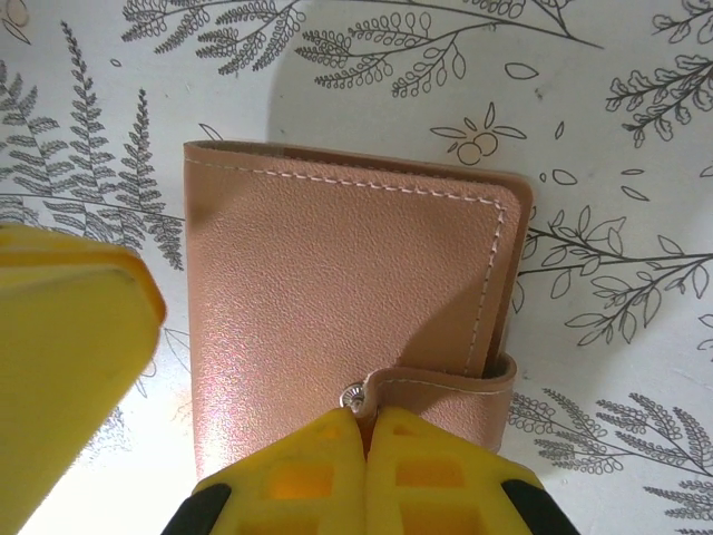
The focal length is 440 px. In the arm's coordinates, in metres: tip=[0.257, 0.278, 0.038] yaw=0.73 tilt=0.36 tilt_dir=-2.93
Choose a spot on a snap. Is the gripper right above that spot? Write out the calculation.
Snap: at (353, 394)
Spot straight below the gripper: (393, 375)
Offset right in the image ≈ -0.005 m
Offset up in the image ≈ 0.005 m, after correcting for the viewing angle (in raw pixels, the point is below the landing spot)
Image right, in the arm's axes = (cos(yaw), sin(yaw)) = (cos(0.73), sin(0.73)) = (0.745, 0.667)
Image up, in the arm's axes = (-sin(yaw), cos(yaw)) = (-0.667, 0.745)
Move = offset right · image right + offset up · image up = -0.005 · (0.745, 0.667) + 0.005 · (-0.667, 0.745) = (-0.007, 0.000) m
New position = tip + move = (0.257, 0.278) + (-0.007, 0.000) = (0.250, 0.278) m
Distance to move = √((-0.007)² + 0.000²) = 0.007 m
Lined up (within 0.02 m)? 0.007 < 0.02, so yes
